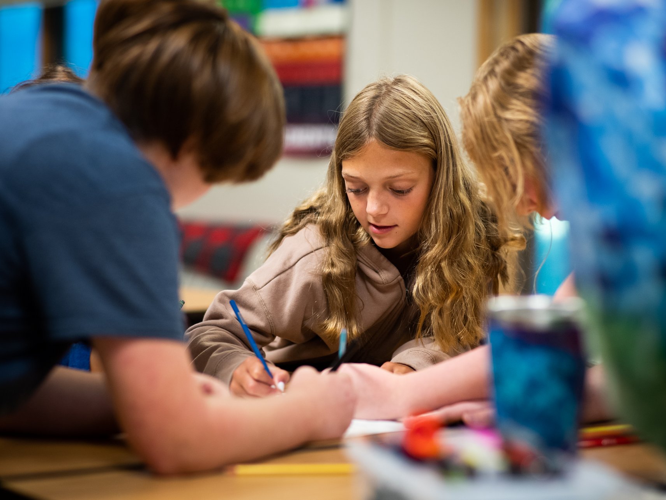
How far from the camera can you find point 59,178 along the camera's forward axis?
679 millimetres

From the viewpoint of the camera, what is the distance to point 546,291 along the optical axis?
243cm

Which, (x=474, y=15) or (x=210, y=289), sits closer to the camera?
(x=474, y=15)

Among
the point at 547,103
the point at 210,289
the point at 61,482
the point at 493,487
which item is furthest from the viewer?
the point at 210,289

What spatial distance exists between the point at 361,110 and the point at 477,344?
49 cm

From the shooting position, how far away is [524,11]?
11.3ft

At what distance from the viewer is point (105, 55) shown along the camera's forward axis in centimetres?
81

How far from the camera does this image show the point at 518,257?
2.08 metres

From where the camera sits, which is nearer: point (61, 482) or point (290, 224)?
point (61, 482)

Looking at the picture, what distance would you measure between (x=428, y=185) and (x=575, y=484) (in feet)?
3.35

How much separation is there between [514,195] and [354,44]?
9.67ft

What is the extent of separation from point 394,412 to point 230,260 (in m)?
3.10

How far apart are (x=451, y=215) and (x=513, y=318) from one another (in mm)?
810

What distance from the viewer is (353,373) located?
3.31 ft

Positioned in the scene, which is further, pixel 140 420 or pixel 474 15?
pixel 474 15

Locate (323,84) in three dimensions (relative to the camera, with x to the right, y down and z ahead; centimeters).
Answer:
(-5, -86, 394)

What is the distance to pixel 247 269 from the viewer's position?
13.2 feet

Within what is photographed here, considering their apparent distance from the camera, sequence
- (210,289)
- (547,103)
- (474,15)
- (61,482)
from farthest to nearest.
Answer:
(210,289)
(474,15)
(61,482)
(547,103)

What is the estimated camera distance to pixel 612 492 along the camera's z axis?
0.47 metres

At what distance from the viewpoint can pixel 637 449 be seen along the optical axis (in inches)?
32.4

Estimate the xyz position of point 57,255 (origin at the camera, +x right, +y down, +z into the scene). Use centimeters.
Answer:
(-24, 0, 66)

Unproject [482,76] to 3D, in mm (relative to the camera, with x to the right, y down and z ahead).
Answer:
(223, -258, 1133)

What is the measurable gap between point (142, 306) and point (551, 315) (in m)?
0.36
